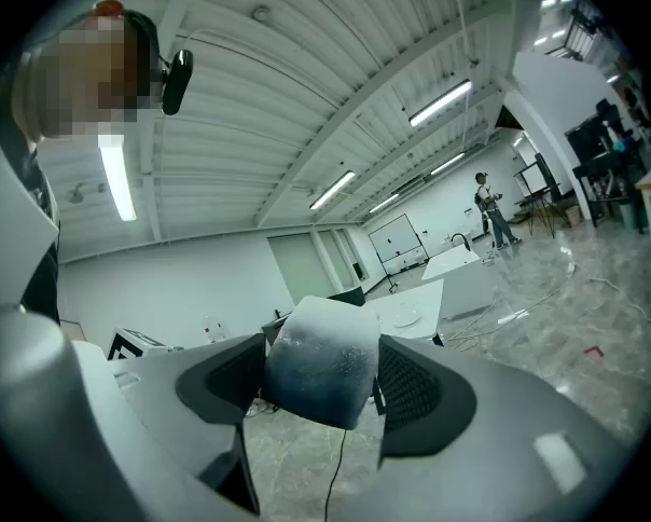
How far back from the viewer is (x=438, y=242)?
4.488 metres

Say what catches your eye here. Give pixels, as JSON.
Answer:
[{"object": "small whitish block", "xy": [319, 362]}]

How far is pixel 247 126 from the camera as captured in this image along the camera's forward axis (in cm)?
137.0

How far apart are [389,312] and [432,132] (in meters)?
3.622

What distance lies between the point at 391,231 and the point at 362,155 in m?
2.113

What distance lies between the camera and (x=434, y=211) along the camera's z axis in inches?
171.95

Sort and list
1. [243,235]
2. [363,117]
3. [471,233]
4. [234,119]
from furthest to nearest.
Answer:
[471,233] → [243,235] → [363,117] → [234,119]

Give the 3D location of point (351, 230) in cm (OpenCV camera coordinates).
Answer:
(87.2, -101.5, 526.8)

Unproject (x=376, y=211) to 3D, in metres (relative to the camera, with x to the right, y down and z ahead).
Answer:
(1.614, -1.543, 4.872)

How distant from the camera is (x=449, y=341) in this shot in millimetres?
1337

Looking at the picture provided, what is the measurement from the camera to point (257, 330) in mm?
2738

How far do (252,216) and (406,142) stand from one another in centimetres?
361.2

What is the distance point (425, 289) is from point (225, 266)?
310.3 cm

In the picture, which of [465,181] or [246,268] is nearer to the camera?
[246,268]

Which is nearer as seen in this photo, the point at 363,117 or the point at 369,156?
the point at 363,117

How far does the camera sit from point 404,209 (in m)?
4.964

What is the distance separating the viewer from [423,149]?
323.6 cm

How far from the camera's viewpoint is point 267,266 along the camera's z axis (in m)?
3.390
